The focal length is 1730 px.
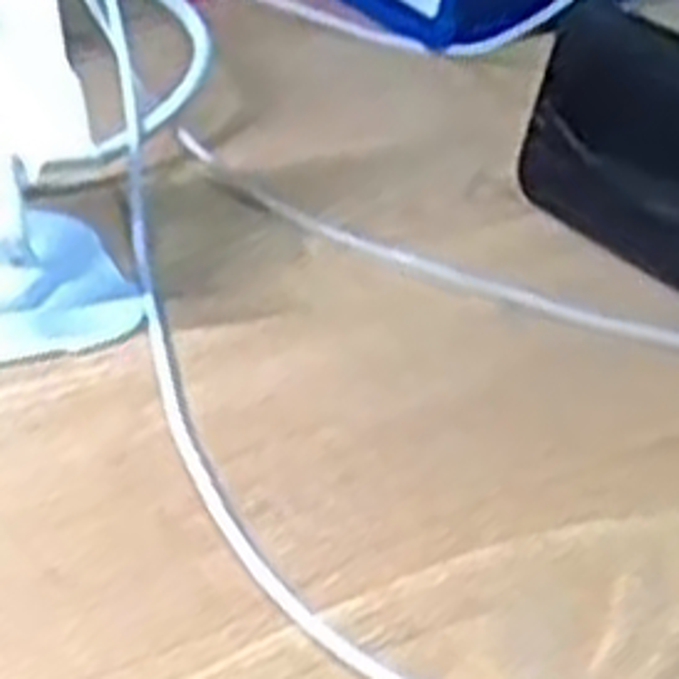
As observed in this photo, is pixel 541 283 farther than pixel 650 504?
Yes

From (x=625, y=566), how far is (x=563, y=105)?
0.205 m

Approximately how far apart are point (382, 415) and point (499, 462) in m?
0.038

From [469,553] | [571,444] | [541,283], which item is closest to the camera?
[469,553]

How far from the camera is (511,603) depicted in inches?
16.84

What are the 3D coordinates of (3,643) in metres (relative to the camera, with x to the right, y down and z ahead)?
(-0.080, 0.072, 0.406)

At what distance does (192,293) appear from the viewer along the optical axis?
0.547 m

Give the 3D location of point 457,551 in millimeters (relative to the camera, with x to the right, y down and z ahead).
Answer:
(30, 54, 445)

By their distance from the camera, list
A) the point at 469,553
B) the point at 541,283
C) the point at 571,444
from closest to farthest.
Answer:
the point at 469,553
the point at 571,444
the point at 541,283

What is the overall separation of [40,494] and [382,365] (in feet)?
0.376

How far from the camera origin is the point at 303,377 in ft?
1.668

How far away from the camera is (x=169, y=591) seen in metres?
0.425

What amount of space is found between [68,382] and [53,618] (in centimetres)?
10.4

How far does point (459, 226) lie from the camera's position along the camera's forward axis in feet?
1.971

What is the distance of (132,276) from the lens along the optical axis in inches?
21.82

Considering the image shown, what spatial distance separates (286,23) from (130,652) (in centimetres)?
39.0

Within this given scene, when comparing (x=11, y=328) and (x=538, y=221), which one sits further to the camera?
(x=538, y=221)

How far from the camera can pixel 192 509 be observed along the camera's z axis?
45.4 centimetres

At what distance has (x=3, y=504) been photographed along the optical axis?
453 millimetres

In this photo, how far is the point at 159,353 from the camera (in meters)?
0.514

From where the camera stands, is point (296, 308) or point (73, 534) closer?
point (73, 534)

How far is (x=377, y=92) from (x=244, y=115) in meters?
0.061

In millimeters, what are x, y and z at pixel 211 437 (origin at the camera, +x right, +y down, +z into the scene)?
(-36, 27, 482)
